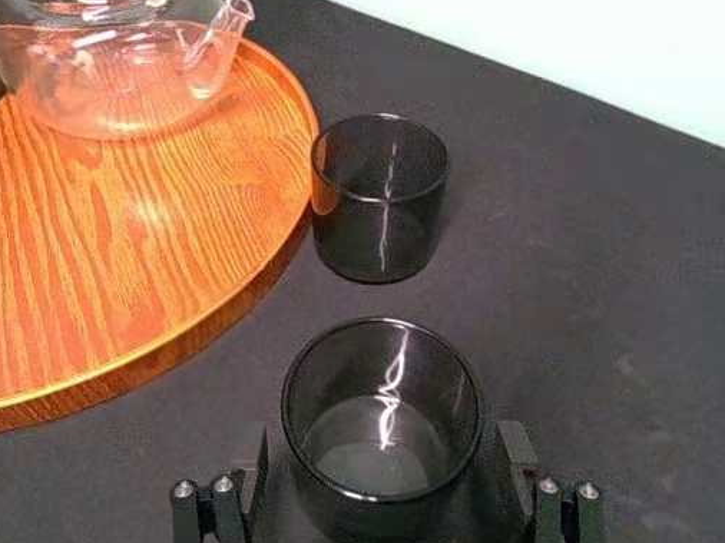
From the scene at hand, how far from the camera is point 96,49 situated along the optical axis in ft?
0.990

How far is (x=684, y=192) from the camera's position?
33.6 cm

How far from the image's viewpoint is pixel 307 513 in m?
0.206

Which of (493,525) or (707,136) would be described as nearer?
(493,525)

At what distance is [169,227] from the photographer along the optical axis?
0.992ft

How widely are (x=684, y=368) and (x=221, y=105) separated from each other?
0.310 m

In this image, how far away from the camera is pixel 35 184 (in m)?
0.322

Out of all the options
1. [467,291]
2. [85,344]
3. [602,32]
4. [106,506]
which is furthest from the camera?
[602,32]

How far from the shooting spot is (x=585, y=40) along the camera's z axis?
38.6cm

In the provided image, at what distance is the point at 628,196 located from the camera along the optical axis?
332 mm

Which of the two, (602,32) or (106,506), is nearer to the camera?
(106,506)

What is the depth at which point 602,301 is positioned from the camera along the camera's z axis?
0.281m

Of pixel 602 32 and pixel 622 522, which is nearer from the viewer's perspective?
pixel 622 522

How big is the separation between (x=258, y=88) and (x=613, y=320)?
27.0 cm

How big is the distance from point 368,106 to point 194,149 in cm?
12.1

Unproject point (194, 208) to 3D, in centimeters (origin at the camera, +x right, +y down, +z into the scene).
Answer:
(-9.3, -3.5, 31.2)

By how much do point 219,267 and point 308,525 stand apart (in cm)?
13.3

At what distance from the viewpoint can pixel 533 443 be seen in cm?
23.3

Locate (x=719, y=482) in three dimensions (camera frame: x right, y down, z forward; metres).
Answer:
(0.143, 0.084, 0.224)

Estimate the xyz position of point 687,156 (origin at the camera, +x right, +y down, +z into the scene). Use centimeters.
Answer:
(20.8, -7.3, 35.9)

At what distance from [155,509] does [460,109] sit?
303mm

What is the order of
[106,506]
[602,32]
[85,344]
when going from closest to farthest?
[106,506], [85,344], [602,32]

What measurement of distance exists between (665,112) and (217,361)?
0.337m
